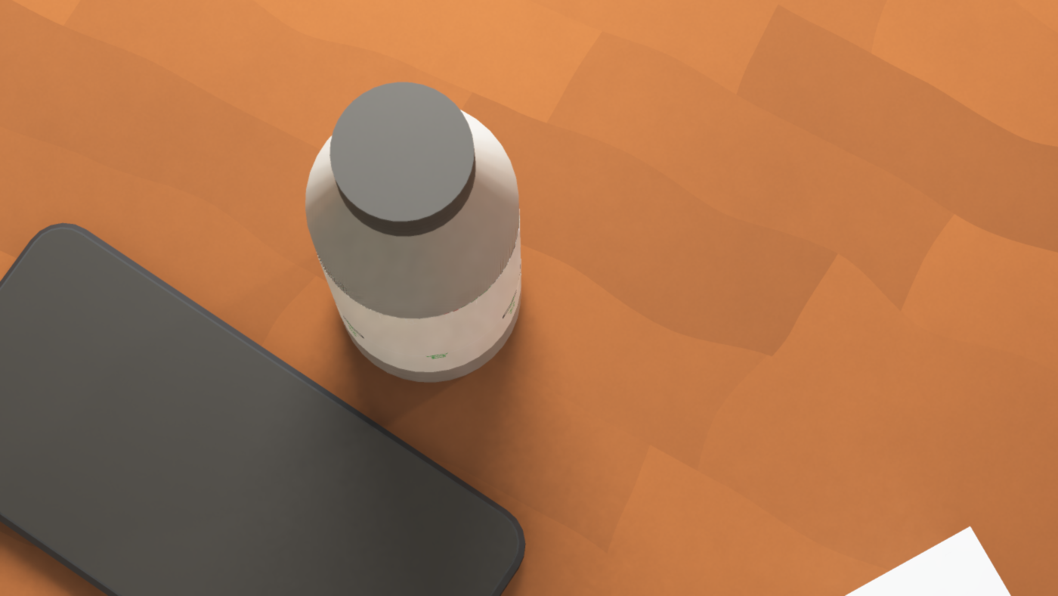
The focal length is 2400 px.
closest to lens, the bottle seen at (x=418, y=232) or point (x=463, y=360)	the bottle seen at (x=418, y=232)
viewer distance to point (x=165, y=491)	60.9 cm
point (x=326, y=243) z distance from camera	52.9 cm
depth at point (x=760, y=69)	64.1 cm
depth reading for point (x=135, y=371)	61.6 cm
